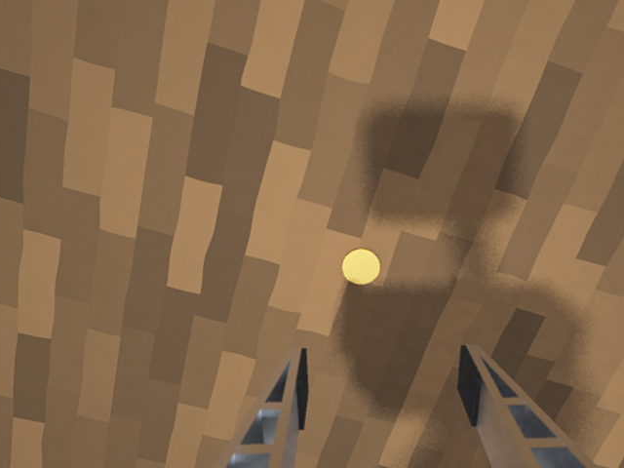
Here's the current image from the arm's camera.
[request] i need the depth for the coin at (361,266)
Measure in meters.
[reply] Its depth is about 0.199 m.
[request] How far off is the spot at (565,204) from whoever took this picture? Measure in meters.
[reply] 0.183 m.
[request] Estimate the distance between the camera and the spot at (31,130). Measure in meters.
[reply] It's about 0.193 m away.
